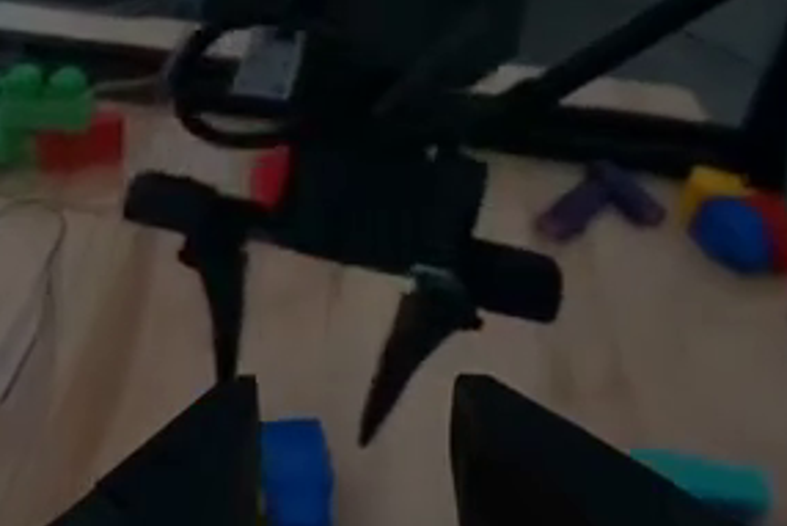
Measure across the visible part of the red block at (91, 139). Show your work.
Actual span ~ 6.2 cm
Endpoints: (37, 148), (122, 135)
Apparent span = sqrt((122 - 37)**2 + (148 - 135)**2) = 86 px
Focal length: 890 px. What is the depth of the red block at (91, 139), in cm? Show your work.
Depth = focal length * actual span / apparent span = 890 * 6.2 / 86 = 64.2 cm
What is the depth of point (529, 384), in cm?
53.4
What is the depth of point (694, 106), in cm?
84.3
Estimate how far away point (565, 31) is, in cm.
306.8
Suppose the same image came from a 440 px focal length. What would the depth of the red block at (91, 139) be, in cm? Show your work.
Depth = focal length * actual span / apparent span = 440 * 6.2 / 86 = 31.7 cm
